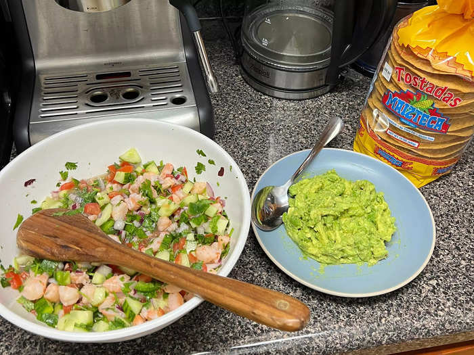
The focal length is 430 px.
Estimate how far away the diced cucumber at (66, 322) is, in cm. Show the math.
Edges: (57, 323), (74, 323)
Actual size ≈ 2.0 cm
Size in the image = 74 − 57 = 17 px
Depth = focal length × actual size / size in the image = 430 × 2.0 / 17 = 50.6 cm
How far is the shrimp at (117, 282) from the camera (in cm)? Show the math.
Edges: (103, 282), (127, 282)
Actual size ≈ 3.0 cm
Size in the image = 127 − 103 = 24 px
Depth = focal length × actual size / size in the image = 430 × 3.0 / 24 = 53.8 cm
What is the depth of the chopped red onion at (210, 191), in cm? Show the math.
Edges: (206, 182), (212, 197)
Actual size ≈ 2.6 cm
Size in the image = √((212 − 206)² + (197 − 182)²) = 16 px
Depth = focal length × actual size / size in the image = 430 × 2.6 / 16 = 69.9 cm
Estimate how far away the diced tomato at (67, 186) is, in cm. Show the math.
Edges: (59, 188), (75, 184)
Actual size ≈ 2.6 cm
Size in the image = √((75 − 59)² + (188 − 184)²) = 16 px
Depth = focal length × actual size / size in the image = 430 × 2.6 / 16 = 69.9 cm
